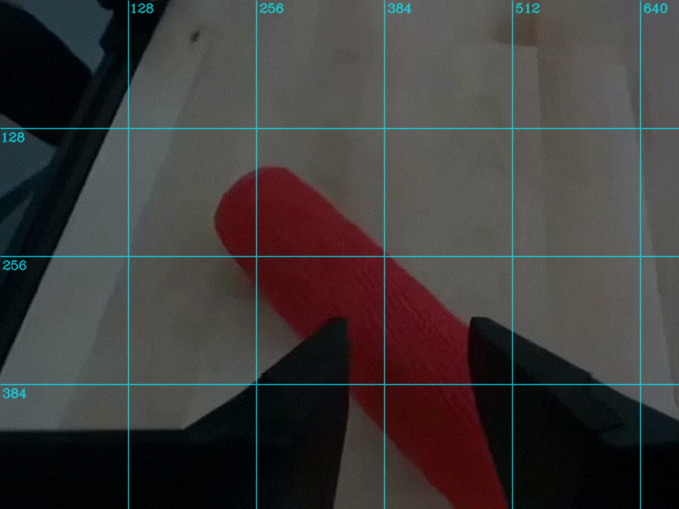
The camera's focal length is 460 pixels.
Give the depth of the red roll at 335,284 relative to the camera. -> Close to 14.4 centimeters.
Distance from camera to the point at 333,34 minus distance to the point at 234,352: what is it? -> Estimated 7.0 centimeters.
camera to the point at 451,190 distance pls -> It's about 19.9 centimeters away.
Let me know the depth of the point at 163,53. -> 24.7 centimeters.
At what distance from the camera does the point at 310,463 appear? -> Looks like 6.4 centimeters.
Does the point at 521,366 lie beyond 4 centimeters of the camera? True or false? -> true
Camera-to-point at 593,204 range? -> That's 19.1 centimeters.
